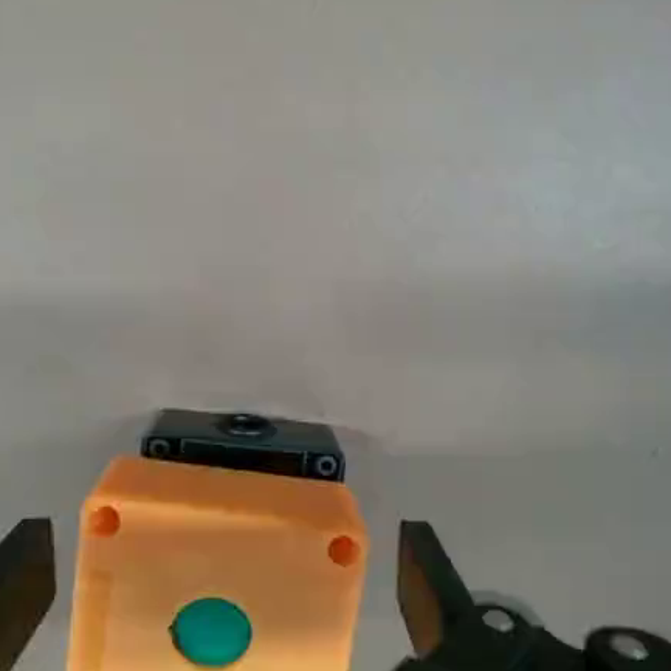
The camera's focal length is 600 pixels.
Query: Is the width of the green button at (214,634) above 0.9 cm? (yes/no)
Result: Yes
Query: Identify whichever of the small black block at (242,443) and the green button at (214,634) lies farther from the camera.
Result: small black block
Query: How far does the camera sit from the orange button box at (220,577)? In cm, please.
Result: 15.5
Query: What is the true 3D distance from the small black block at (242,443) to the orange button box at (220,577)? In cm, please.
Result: 5.5
